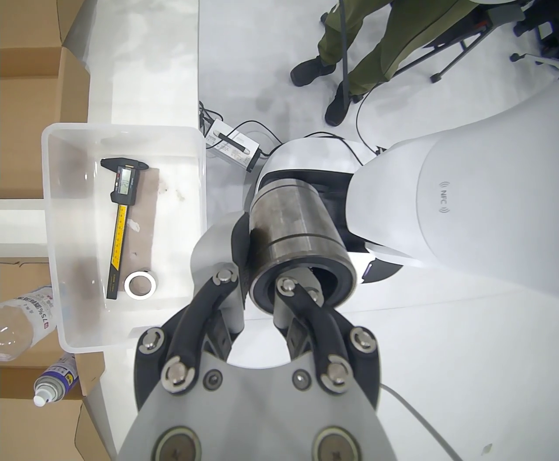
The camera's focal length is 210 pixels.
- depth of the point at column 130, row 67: 33.2 cm
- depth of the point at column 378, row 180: 36.0 cm
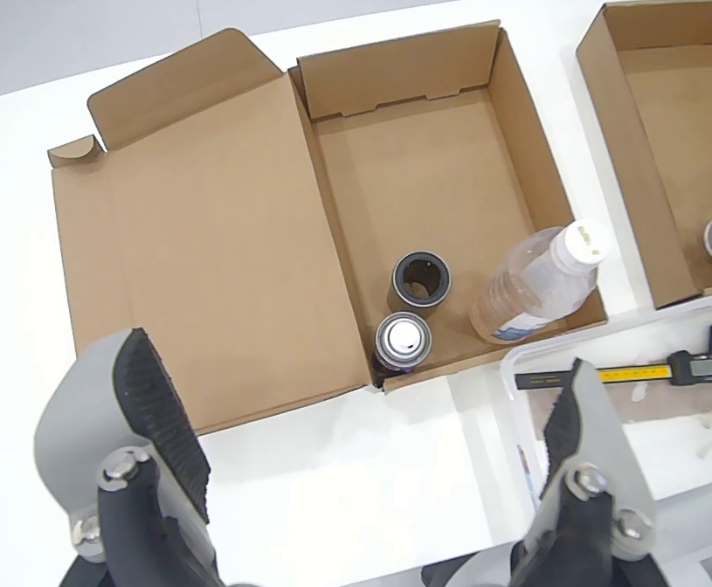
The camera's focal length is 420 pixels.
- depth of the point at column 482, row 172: 46.3 cm
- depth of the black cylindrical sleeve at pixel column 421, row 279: 38.8 cm
